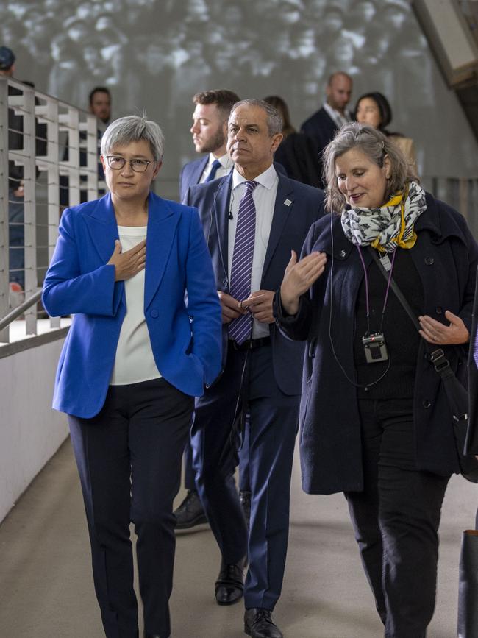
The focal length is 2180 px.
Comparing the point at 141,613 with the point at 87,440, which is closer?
the point at 87,440

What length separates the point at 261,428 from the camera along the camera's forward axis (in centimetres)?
736

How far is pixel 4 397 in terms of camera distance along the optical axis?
32.4ft

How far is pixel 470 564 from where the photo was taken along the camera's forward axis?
5.33 meters

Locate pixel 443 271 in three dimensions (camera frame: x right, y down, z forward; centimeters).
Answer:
(57, -13, 614)

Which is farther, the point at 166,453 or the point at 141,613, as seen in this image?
the point at 141,613

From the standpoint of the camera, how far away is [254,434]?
7426 mm

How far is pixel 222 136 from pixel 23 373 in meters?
2.08

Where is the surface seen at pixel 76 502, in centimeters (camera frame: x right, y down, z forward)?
(-79, 90, 1067)

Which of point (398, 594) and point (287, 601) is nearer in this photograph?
point (398, 594)

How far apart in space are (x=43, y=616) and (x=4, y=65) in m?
8.41

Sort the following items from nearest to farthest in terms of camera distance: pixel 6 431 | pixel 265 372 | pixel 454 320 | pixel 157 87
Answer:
pixel 454 320, pixel 265 372, pixel 6 431, pixel 157 87

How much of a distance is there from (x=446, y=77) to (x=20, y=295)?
12555 millimetres

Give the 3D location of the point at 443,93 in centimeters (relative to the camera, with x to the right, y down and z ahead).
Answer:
(243, -269, 2594)

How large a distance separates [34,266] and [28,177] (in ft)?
1.85

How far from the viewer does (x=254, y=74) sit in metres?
25.3

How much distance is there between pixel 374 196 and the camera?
624 centimetres

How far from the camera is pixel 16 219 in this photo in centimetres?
1523

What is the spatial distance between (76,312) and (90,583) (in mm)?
2383

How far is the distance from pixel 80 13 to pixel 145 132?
1860 cm

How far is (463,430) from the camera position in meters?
5.96

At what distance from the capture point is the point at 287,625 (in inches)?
292

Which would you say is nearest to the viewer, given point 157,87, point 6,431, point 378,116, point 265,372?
point 265,372
